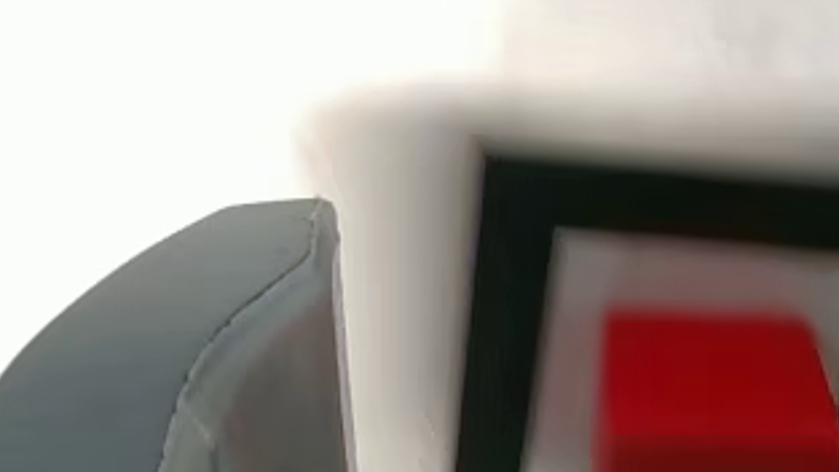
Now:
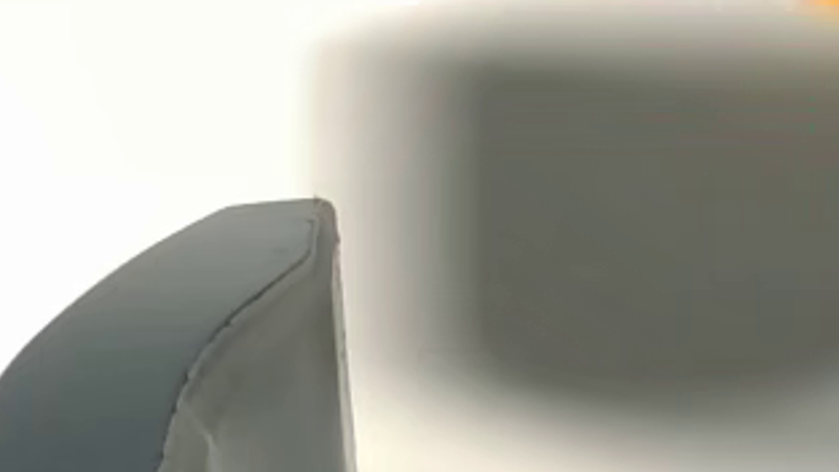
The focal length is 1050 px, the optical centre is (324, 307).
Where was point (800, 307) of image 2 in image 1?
out of view
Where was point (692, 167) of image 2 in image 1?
out of view
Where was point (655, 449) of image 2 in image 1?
out of view
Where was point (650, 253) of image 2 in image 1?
out of view
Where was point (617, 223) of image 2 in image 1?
out of view
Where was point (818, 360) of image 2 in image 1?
out of view
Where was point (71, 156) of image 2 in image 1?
out of view
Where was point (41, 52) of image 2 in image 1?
out of view
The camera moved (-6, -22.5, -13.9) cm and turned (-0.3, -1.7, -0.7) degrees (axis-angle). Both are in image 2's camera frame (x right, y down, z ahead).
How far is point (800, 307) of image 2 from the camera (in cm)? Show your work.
Match in image 1: out of view, so can't triangulate
Depth ≈ 20.3 cm
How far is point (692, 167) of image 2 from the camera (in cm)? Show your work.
Match in image 1: out of view, so can't triangulate
Depth ≈ 19.2 cm
